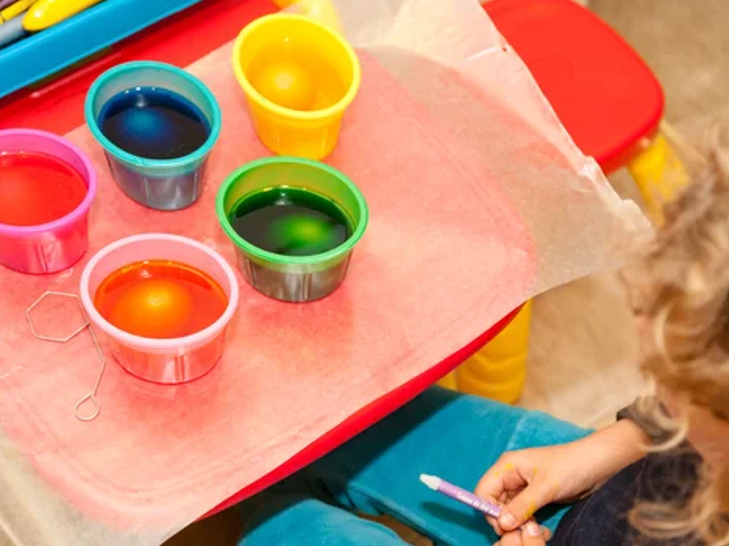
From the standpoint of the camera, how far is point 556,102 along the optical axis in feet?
3.34

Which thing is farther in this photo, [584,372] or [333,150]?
[584,372]

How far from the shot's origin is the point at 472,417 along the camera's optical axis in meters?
0.86

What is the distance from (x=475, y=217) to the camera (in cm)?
78

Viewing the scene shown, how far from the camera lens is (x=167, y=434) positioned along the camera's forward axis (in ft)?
2.16

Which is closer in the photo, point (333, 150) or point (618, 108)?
point (333, 150)

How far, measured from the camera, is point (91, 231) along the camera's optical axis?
733mm

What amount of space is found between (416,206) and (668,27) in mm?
1042

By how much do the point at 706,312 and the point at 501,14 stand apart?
0.65 meters

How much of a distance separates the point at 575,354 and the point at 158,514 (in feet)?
2.59

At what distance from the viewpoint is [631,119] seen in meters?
1.01

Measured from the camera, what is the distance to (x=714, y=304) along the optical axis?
49 centimetres

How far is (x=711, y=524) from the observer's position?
592 mm

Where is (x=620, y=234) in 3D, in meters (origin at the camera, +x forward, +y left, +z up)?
(0.80, -0.20, 0.03)

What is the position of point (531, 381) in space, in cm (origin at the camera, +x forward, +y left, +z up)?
(128, -21, -14)

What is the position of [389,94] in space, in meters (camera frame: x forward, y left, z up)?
(0.84, -0.02, 0.15)

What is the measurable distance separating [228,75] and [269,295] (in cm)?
21

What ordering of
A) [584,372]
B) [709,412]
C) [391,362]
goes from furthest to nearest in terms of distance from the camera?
[584,372], [391,362], [709,412]

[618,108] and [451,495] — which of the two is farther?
[618,108]

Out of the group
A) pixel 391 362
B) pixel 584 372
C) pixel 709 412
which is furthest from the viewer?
pixel 584 372

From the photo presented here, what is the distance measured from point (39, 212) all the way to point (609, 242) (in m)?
0.42

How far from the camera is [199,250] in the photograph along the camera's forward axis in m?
0.69

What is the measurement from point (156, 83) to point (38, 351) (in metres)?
0.22
